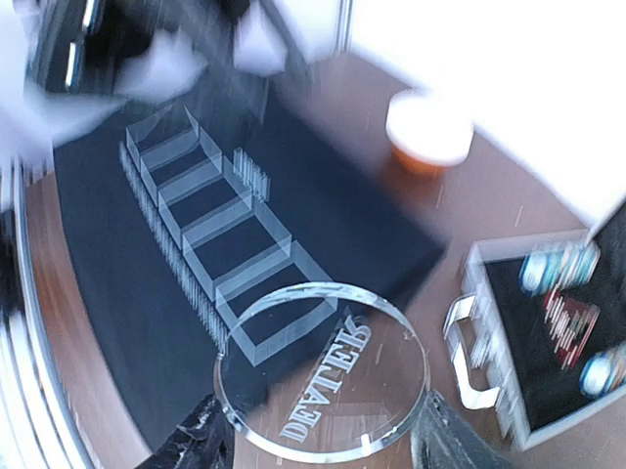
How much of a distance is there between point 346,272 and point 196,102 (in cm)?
24.3

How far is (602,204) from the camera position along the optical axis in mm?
393

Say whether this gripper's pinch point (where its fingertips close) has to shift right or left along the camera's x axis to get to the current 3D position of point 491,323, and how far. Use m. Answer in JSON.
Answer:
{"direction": "right", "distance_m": 0.166}

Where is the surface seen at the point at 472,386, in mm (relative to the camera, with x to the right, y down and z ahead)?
(148, 147, 269)

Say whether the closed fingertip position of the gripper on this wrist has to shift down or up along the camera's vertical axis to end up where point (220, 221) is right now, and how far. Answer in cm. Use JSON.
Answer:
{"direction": "up", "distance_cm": 6.6}

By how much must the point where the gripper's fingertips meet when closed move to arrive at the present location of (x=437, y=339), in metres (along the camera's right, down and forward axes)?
(0.116, 0.050, 0.207)

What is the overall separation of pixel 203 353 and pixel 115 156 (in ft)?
1.017

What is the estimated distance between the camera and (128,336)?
0.271m

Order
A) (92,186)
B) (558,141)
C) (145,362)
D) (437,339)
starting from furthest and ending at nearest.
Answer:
(558,141) > (92,186) > (437,339) > (145,362)

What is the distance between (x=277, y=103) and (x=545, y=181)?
44.4 cm

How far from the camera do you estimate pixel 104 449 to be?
0.698 feet

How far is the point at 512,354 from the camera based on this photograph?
10.17 inches

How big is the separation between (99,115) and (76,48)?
49.6 cm

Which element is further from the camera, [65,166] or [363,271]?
[65,166]

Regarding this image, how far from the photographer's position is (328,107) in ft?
1.599

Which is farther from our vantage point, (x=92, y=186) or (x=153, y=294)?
(x=92, y=186)

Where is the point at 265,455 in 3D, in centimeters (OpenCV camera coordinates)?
(-4.3, 18.7, 23.2)

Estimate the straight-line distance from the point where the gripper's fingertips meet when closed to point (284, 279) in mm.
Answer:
229

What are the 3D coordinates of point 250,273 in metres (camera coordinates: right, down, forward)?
(-0.065, 0.040, 0.320)

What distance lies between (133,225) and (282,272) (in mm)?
184

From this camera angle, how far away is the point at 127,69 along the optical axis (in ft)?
0.307

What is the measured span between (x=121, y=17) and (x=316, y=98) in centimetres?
44.8

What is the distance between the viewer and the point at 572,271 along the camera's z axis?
31.1 cm

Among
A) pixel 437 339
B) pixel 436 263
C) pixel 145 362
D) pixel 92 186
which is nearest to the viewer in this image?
pixel 145 362

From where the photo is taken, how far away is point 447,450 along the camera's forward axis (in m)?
0.068

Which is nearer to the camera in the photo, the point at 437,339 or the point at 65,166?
the point at 437,339

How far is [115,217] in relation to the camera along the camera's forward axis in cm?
34.7
